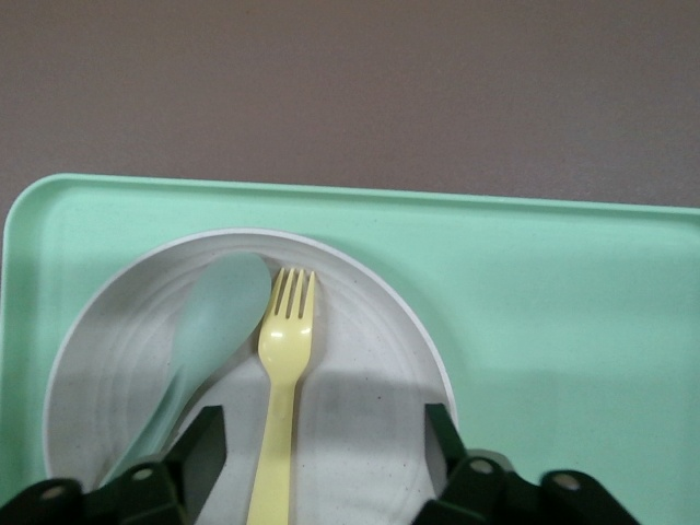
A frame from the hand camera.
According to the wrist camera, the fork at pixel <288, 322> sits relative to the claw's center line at 3cm up.
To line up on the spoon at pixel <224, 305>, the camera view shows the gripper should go up.
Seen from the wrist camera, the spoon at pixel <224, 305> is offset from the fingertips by 5cm to the left.
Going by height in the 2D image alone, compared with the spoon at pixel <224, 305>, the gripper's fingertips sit lower.
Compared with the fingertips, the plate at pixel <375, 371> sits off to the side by 2cm to the right.
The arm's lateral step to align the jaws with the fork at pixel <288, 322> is 2cm to the left.
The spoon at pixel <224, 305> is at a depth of 19cm.
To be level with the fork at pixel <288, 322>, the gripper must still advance 4cm.
